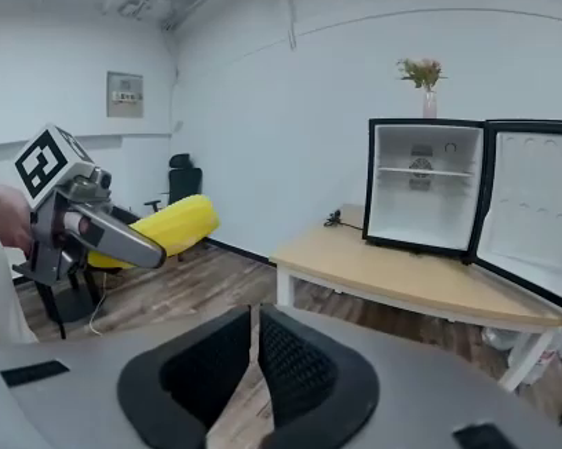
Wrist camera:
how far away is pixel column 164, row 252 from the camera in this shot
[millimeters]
Its depth is about 181 mm.

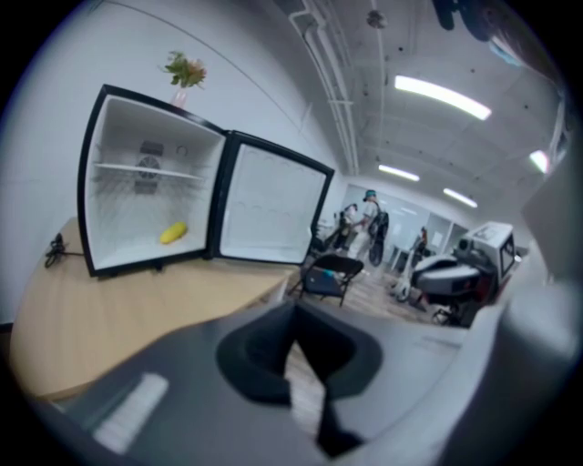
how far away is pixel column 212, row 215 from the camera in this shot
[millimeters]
Its depth is about 433 mm.

